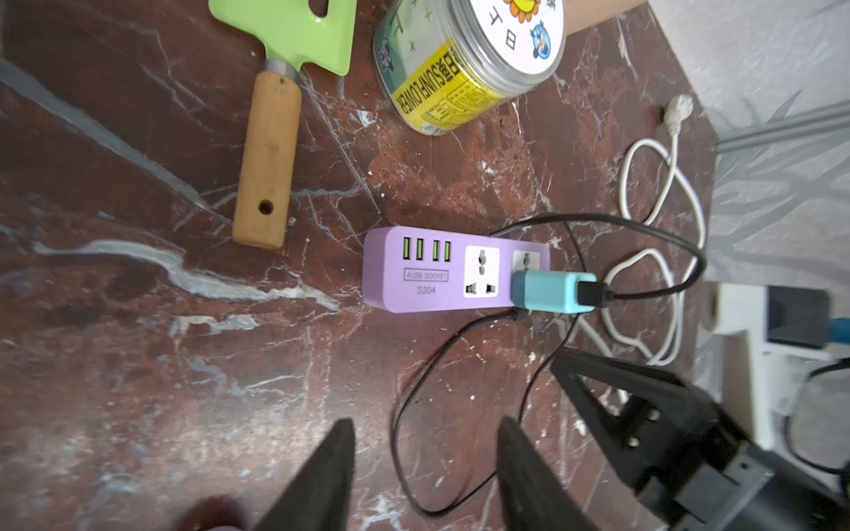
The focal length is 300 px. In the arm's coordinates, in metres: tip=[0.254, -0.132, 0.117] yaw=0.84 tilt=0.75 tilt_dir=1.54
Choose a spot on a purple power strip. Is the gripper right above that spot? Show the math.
Purple power strip: at (426, 270)
Spot straight below the gripper: (322, 350)
Gap right in the image ≈ 0.055 m
Gap up in the image ≈ 0.045 m
Image right, in the arm's axes = (cos(yaw), sin(yaw)) = (cos(0.84), sin(0.84)) = (0.667, 0.745)
Image up, in the arm's axes = (-sin(yaw), cos(yaw)) = (-0.745, 0.667)
Move = gap right × image right + gap up × image up = 0.055 × (0.667, 0.745) + 0.045 × (-0.745, 0.667) = (0.003, 0.071) m
New position = tip + move = (0.254, -0.132) + (0.003, 0.071) = (0.257, -0.061) m
Length of the move = √(0.003² + 0.071²) = 0.071 m
Lined up (within 0.02 m)? 0.071 ≥ 0.02, so no
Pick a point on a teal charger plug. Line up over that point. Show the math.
Teal charger plug: at (541, 290)
Spot straight below the gripper: (322, 350)
Gap right in the image ≈ 0.133 m
Gap up in the image ≈ 0.031 m
Image right, in the arm's axes = (cos(yaw), sin(yaw)) = (cos(0.84), sin(0.84)) = (0.667, 0.745)
Image up, in the arm's axes = (-sin(yaw), cos(yaw)) = (-0.745, 0.667)
Move = gap right × image right + gap up × image up = 0.133 × (0.667, 0.745) + 0.031 × (-0.745, 0.667) = (0.066, 0.120) m
New position = tip + move = (0.254, -0.132) + (0.066, 0.120) = (0.320, -0.012) m
Length of the move = √(0.066² + 0.120²) = 0.137 m
Lined up before moving (within 0.02 m)? 0.137 ≥ 0.02, so no
